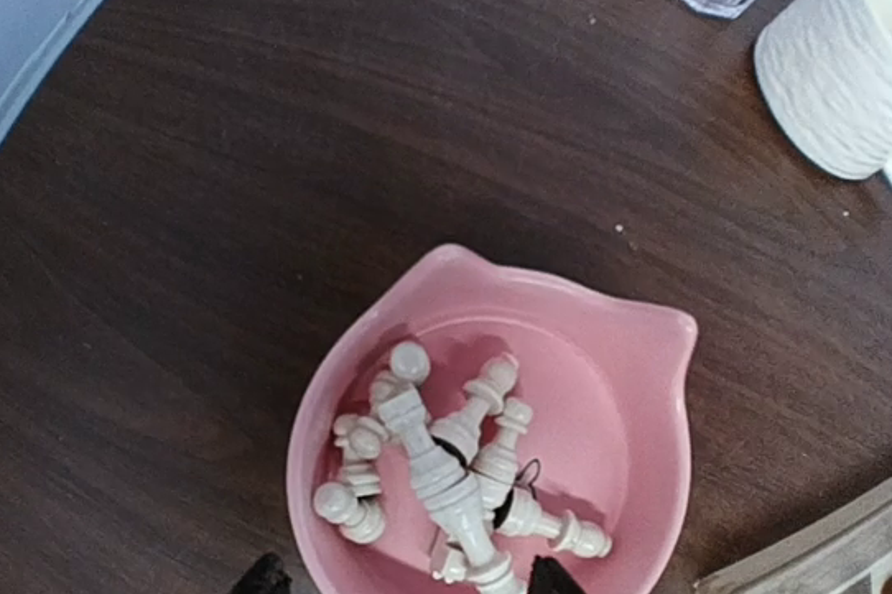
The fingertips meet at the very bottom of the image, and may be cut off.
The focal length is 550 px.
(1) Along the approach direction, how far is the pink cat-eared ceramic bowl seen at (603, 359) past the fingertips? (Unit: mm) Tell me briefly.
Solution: 98 millimetres ahead.
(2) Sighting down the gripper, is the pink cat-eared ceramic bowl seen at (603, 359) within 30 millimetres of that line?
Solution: no
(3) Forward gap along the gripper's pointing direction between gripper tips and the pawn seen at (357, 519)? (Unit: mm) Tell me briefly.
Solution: Looks like 57 millimetres.
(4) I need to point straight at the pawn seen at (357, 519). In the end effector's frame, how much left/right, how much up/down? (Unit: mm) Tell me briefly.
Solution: You'd move 16 millimetres left and 43 millimetres down.
